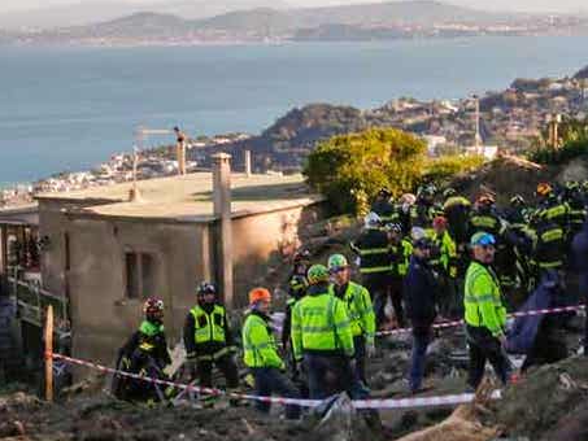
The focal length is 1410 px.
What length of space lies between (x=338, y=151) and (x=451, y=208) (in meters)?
18.8

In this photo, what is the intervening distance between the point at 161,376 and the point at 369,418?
5.90 m

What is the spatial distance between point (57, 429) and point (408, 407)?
3629 mm

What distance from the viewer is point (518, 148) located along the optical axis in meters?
45.7

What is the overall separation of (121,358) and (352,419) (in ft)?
23.1

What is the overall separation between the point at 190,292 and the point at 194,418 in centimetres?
2267

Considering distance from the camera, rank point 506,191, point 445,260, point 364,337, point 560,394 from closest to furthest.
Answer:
point 560,394 < point 364,337 < point 445,260 < point 506,191

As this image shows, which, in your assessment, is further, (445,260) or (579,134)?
(579,134)

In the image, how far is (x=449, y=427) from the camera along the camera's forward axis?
9064mm

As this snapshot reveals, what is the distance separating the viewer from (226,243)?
117ft

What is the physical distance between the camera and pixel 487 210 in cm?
1999

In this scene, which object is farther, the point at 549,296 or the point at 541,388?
the point at 549,296

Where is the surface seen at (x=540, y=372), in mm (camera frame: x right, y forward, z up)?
(1669, 9504, -1033)

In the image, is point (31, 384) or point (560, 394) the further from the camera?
point (31, 384)

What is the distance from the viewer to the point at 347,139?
4126cm

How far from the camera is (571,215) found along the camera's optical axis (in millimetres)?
20504

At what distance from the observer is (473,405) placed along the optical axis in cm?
962

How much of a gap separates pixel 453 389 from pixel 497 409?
5.61 meters

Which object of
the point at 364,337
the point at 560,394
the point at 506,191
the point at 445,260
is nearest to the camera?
the point at 560,394

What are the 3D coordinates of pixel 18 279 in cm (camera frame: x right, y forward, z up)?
(-830, 4337, -177)

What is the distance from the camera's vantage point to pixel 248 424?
1324 cm

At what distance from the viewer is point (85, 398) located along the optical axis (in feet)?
55.1

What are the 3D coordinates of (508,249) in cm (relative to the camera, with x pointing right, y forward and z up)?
(332, 2173, -46)
